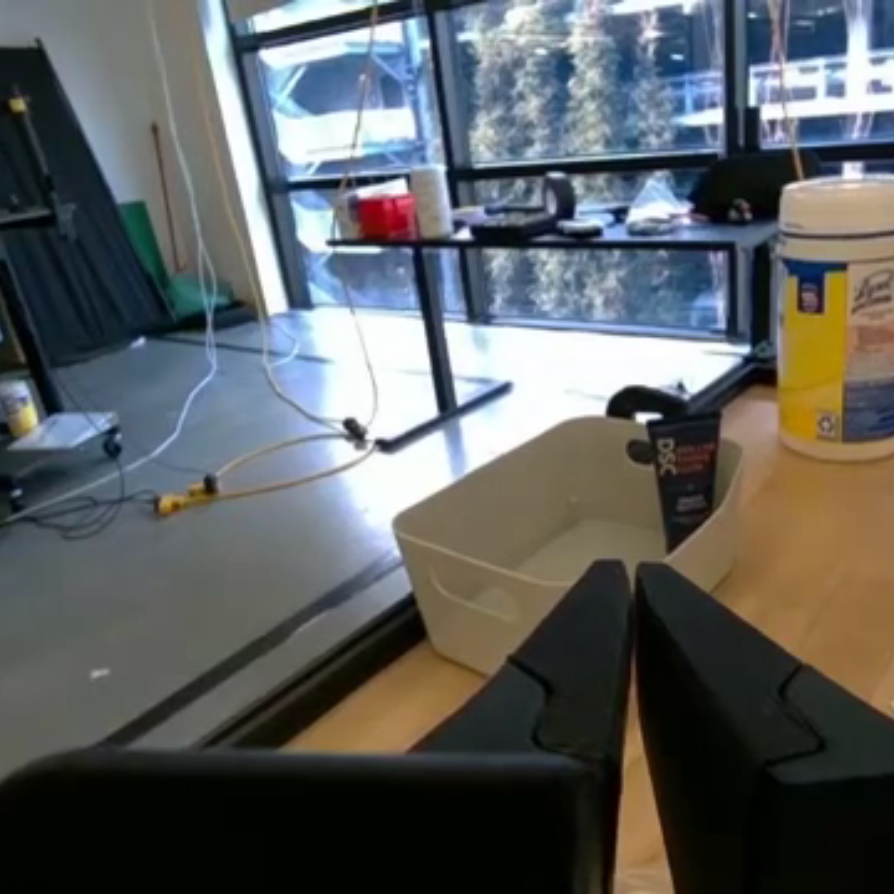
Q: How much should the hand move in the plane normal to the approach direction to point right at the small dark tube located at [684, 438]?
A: right by 6.9 cm / down by 10.2 cm
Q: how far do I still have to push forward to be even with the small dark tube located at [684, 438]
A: around 36.6 cm
